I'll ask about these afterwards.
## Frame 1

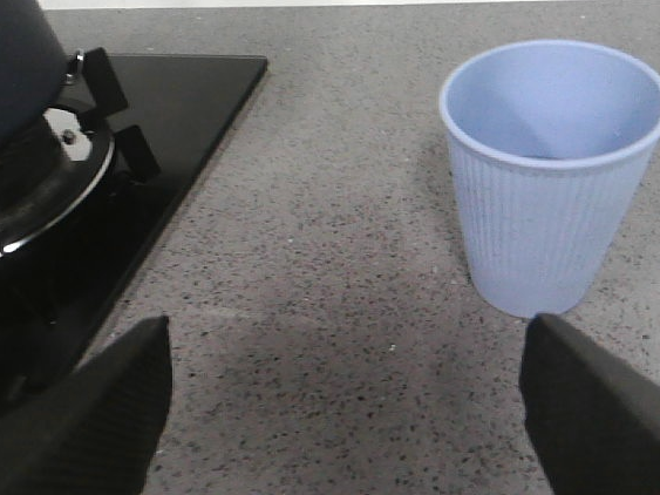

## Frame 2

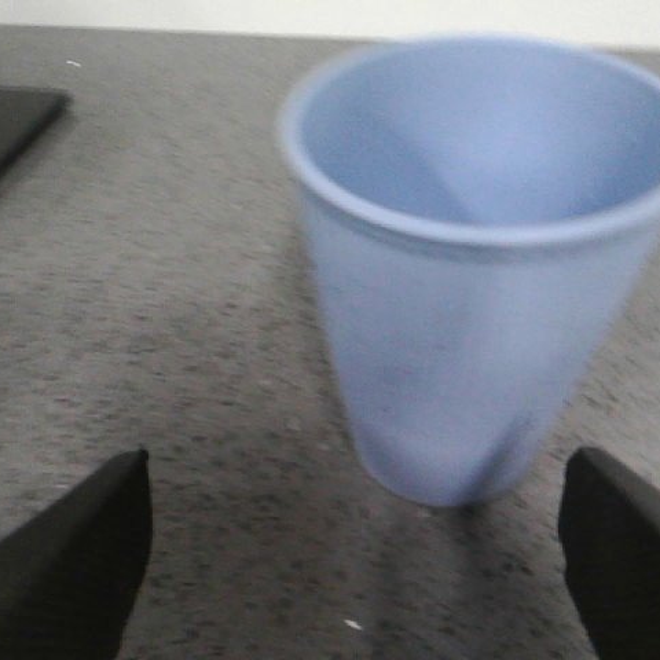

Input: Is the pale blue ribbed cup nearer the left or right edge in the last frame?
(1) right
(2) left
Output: 1
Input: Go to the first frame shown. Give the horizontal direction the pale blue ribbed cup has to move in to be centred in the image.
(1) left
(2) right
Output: 1
